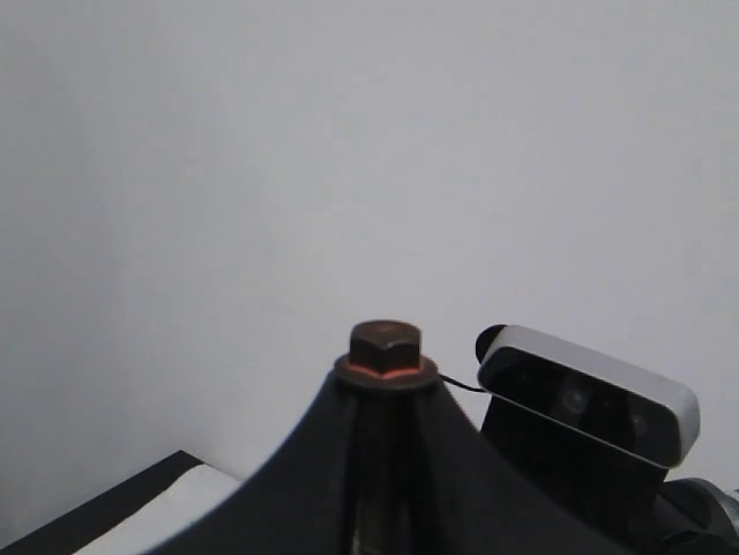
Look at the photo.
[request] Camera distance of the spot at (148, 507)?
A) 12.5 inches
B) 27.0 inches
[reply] B
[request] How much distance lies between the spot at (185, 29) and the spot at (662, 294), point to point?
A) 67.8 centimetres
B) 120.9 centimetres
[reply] A
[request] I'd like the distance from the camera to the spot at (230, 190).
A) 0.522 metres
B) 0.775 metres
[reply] B
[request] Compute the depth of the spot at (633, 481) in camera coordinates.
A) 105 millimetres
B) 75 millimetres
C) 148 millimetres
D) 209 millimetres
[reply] D
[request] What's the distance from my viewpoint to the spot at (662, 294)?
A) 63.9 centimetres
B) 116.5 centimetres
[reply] A
